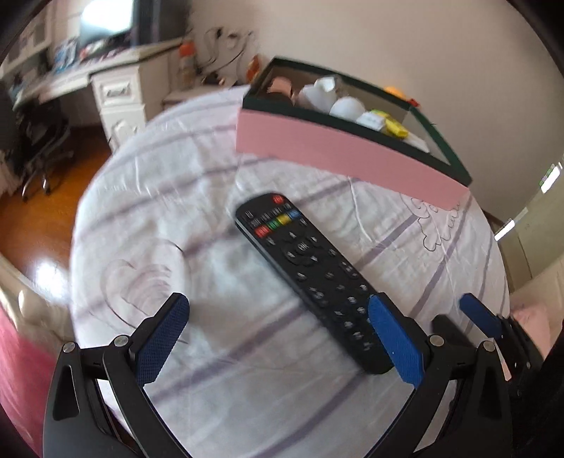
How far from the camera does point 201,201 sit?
0.155 meters

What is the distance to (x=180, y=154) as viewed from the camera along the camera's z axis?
0.180 meters

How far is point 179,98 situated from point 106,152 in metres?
0.828

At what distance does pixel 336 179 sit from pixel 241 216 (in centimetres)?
10.8

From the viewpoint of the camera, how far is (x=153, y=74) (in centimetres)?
65.0

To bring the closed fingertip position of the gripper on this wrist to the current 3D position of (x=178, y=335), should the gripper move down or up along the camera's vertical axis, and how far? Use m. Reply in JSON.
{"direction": "down", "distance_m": 0.018}

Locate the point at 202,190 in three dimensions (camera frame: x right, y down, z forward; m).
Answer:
(-0.059, -0.033, 0.162)

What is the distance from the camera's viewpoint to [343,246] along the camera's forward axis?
15.9cm

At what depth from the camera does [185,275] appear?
0.122 m

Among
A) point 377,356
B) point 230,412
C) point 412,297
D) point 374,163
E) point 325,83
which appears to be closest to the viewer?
point 230,412

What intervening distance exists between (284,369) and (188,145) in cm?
20.5

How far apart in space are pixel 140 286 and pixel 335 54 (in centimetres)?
134.4

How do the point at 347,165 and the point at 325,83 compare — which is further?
the point at 325,83

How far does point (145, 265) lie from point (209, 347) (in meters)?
0.065

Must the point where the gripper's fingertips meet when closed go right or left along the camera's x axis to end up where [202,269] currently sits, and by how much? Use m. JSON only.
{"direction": "left", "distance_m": 0.046}

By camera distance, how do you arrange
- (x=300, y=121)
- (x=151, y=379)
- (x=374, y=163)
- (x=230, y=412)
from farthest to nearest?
(x=374, y=163)
(x=300, y=121)
(x=230, y=412)
(x=151, y=379)

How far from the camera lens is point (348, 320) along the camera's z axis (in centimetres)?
11.5

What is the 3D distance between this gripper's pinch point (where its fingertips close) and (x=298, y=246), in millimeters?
30

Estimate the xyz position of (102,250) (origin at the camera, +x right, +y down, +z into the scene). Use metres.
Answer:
(-0.124, 0.013, 0.116)

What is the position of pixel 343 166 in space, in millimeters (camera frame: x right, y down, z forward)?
(66, -66, 204)

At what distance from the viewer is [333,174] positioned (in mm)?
206

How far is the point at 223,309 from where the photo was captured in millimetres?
116

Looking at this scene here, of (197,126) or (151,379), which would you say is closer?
(151,379)

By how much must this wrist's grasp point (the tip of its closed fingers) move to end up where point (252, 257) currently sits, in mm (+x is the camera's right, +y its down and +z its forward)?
(-16, -18, 9)

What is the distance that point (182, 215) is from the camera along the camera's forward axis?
14.5 cm

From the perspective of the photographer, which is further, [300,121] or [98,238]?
[300,121]

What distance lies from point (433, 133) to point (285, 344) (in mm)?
364
